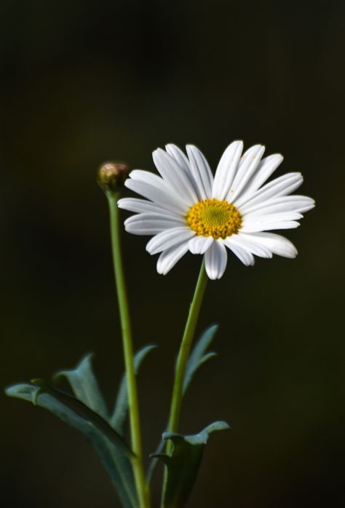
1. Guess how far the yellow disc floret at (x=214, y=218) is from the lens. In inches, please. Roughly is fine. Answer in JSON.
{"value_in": 9}
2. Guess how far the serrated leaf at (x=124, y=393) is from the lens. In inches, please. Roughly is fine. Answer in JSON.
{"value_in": 10}
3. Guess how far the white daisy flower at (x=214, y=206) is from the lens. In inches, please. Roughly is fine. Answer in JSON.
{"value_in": 9}
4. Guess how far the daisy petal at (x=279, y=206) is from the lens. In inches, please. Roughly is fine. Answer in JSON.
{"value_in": 9}
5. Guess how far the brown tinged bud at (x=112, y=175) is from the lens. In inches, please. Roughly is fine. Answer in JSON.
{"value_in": 10}
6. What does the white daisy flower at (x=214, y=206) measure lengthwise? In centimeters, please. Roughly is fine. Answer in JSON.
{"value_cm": 4}
